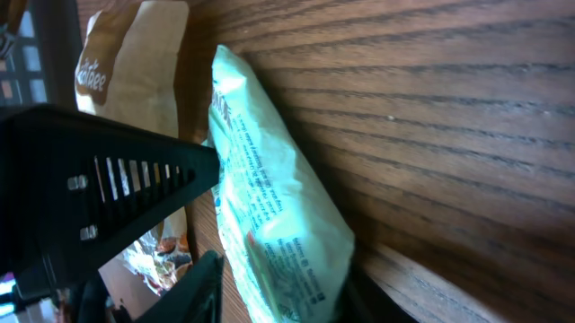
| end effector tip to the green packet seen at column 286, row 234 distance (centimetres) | 1.5 |
